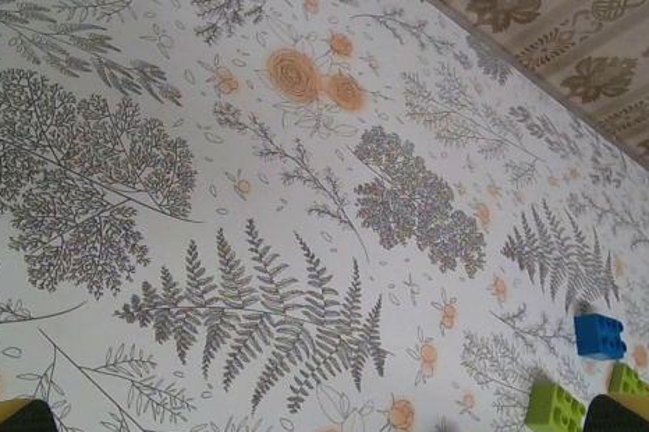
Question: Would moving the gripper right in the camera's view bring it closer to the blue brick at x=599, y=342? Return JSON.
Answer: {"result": "yes"}

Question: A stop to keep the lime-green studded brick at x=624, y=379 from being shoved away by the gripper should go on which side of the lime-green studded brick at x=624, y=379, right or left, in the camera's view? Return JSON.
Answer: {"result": "right"}

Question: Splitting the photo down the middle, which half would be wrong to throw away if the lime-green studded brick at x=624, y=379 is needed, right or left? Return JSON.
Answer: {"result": "right"}

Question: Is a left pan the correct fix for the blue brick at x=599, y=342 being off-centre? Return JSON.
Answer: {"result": "no"}

